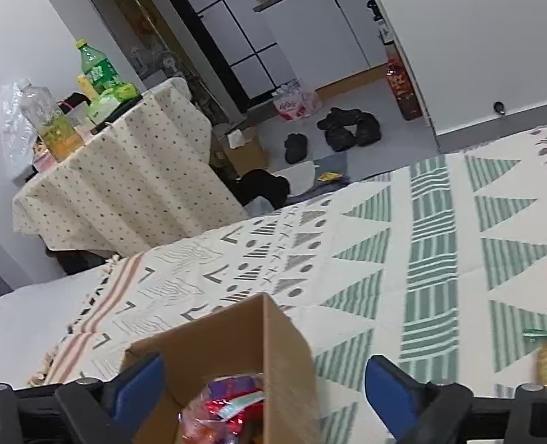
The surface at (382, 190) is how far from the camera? about 0.577 m
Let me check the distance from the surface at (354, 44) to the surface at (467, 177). about 2.280 m
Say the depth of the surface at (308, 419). about 0.276 m
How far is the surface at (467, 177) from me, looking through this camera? about 0.487 m
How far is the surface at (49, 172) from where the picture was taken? about 0.877 m
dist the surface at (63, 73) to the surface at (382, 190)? about 1.655 m
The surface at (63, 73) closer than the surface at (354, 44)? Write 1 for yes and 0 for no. 1
